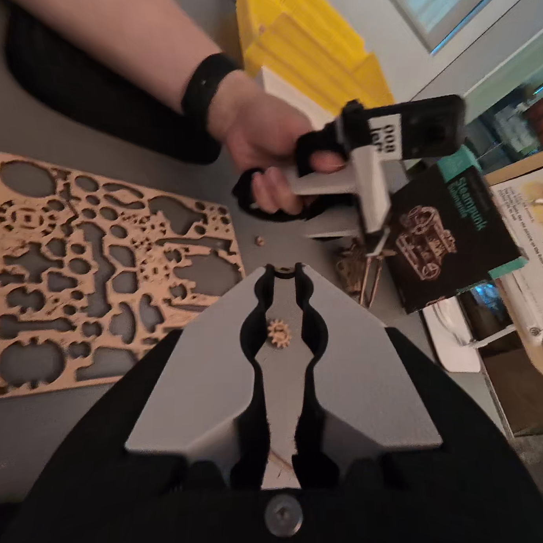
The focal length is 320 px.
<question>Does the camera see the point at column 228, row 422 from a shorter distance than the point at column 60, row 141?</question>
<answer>Yes</answer>
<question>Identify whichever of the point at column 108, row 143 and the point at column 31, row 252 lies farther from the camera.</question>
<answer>The point at column 108, row 143</answer>
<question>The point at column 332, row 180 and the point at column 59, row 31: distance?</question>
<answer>Around 0.26 meters</answer>
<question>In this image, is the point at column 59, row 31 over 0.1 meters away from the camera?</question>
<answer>Yes</answer>
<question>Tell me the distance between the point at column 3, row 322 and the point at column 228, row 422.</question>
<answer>Around 0.19 meters</answer>
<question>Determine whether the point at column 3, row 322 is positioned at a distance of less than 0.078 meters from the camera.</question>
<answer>No</answer>
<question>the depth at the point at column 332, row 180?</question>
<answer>Around 0.21 meters</answer>
